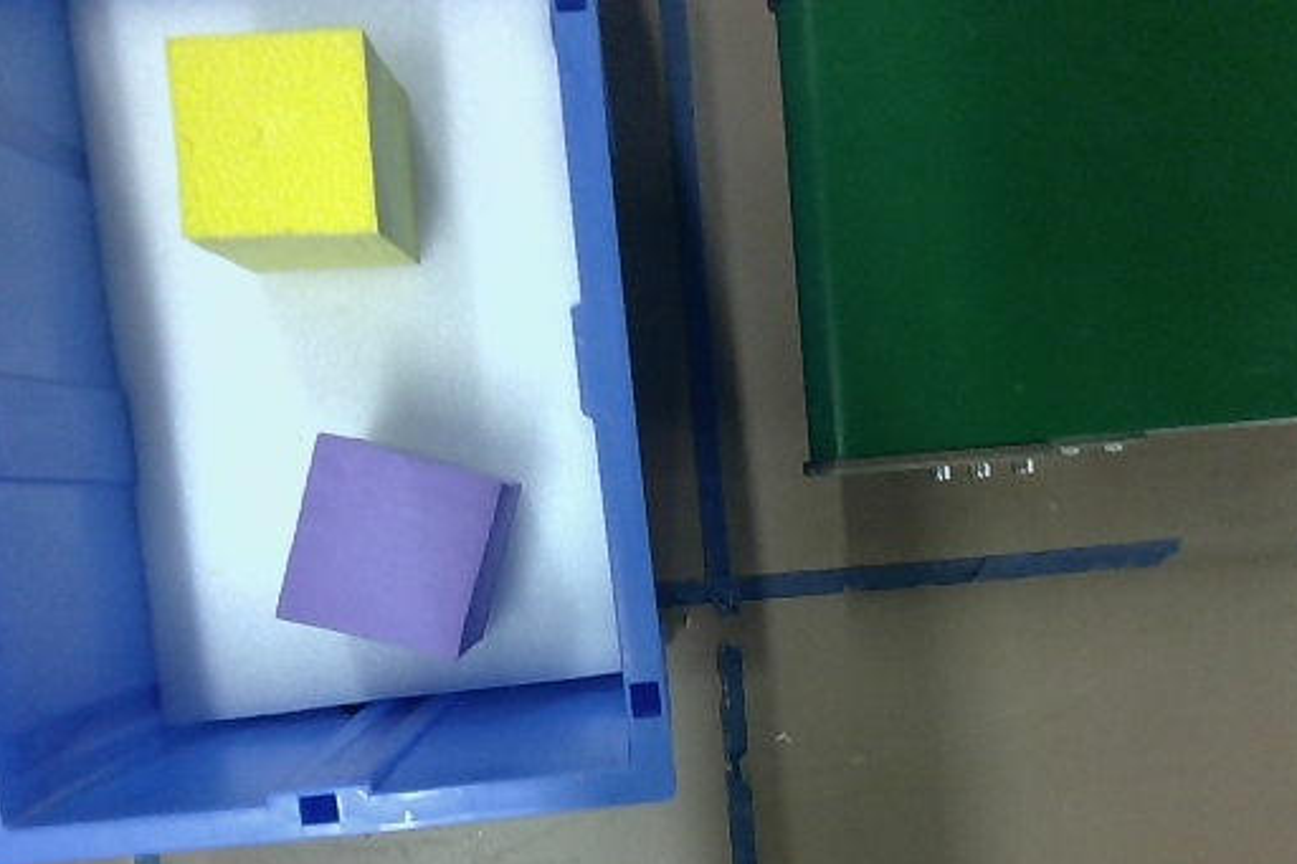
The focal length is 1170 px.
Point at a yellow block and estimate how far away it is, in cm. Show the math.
Location: (290, 120)
Edge pixels: (179, 157), (409, 144)
Span in pixels = √((409 - 179)² + (157 - 144)²) = 230 px
Actual span ≈ 7.4 cm
Distance from the camera = focal length × actual span / span in pixels = 1170 × 7.4 / 230 = 37.6 cm
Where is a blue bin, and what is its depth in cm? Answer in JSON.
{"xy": [77, 771], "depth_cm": 36.9}
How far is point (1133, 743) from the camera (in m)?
0.468
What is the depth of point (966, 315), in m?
0.385
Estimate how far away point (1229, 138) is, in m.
0.380
